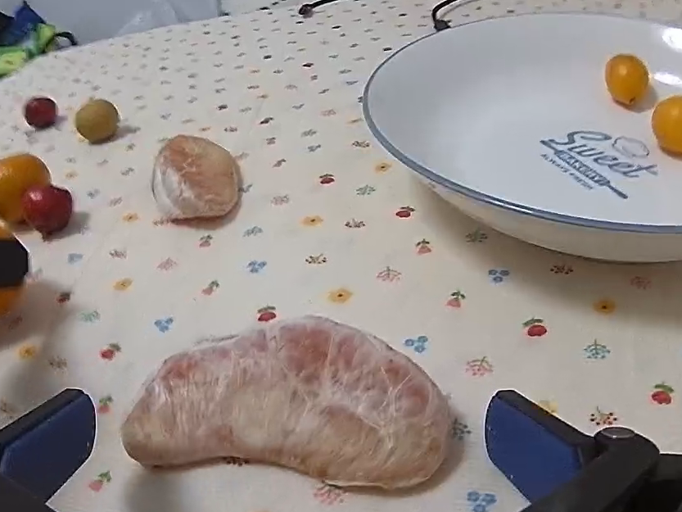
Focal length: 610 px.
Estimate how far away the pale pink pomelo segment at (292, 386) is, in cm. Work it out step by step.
Real size ≈ 4.0 cm
Opposite edges: (284, 467), (300, 317)
Apparent size = √((300 − 284)² + (467 − 317)²) = 151 px
Depth = focal length × real size ÷ apparent size = 610 × 4.0 ÷ 151 = 16.2 cm
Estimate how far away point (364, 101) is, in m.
0.23
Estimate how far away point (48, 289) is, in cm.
24.3
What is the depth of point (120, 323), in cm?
21.6
